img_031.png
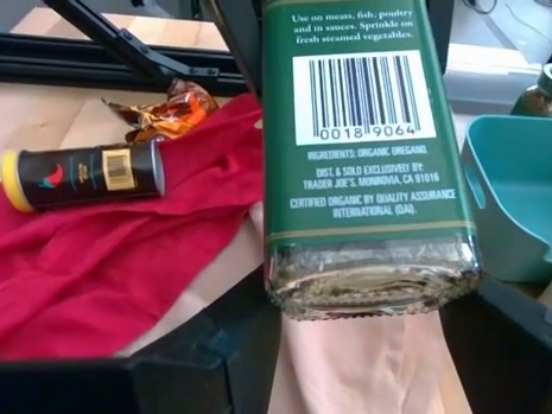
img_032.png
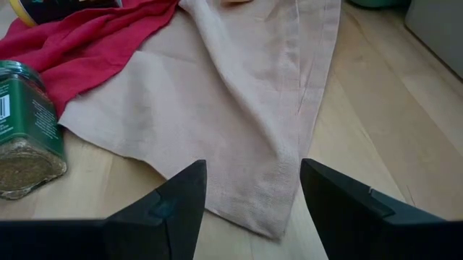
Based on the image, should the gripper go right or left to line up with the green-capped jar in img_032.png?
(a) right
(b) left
(b)
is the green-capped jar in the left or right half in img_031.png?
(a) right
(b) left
(a)
